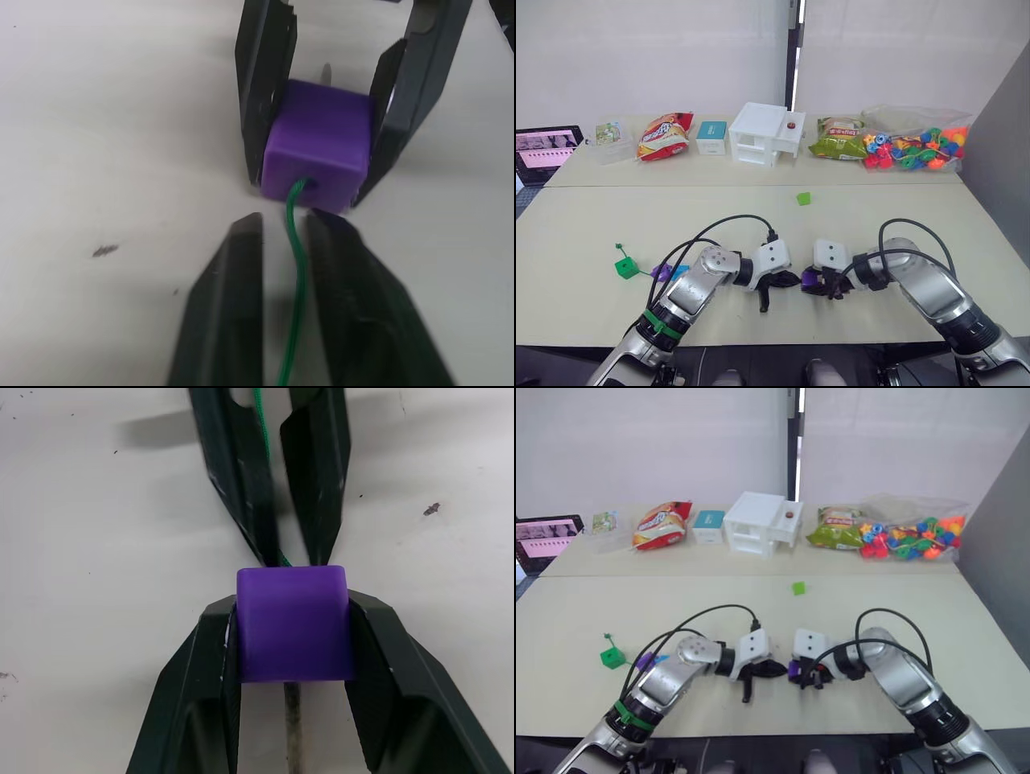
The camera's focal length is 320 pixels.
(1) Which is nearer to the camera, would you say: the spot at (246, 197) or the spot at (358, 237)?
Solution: the spot at (358, 237)
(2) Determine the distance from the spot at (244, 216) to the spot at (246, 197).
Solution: ~0.7cm
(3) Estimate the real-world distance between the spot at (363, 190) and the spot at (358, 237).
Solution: ~2.5cm
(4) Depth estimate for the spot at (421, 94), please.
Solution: ~8.3cm
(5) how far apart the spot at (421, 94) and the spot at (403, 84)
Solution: ~0.6cm
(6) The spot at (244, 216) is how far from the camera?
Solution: ~10.2cm
